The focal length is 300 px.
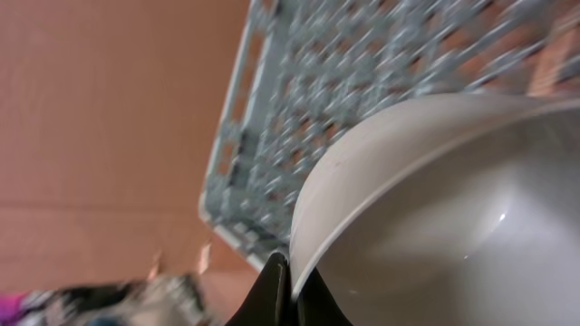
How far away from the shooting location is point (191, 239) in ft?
2.035

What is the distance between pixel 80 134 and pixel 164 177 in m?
0.151

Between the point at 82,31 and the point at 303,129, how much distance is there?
0.351 metres

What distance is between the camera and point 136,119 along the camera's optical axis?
49.5cm

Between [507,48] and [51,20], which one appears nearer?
[507,48]

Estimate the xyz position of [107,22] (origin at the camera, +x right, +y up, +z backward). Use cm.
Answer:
(-27.5, 21.2, -43.6)

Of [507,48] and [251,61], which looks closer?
[507,48]

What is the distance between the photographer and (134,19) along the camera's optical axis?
45.6 cm

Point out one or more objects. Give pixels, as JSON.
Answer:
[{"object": "white bowl", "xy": [454, 217]}]

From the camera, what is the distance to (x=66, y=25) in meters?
0.410

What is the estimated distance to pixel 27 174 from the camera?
42.5 cm

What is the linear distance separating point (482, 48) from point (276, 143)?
1.014 feet

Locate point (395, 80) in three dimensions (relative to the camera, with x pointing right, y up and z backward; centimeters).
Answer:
(12.9, 10.3, -36.2)

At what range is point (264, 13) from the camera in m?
0.493

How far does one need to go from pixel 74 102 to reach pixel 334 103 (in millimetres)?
388

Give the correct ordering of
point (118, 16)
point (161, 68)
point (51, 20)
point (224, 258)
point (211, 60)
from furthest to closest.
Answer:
point (224, 258) → point (211, 60) → point (161, 68) → point (118, 16) → point (51, 20)

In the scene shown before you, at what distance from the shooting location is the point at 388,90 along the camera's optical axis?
1.211ft

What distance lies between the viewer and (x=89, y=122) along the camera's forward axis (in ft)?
1.491
